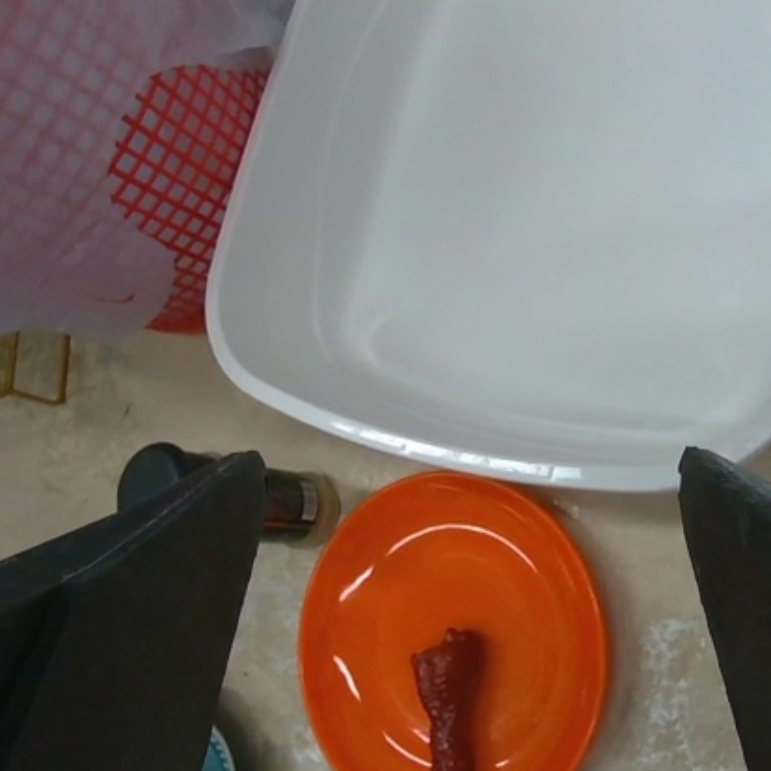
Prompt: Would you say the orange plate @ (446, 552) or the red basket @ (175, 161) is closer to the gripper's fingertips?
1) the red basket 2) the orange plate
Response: 2) the orange plate

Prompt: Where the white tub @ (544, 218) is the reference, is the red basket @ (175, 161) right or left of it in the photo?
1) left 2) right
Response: 1) left

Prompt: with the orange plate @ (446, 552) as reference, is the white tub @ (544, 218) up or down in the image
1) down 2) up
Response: 2) up

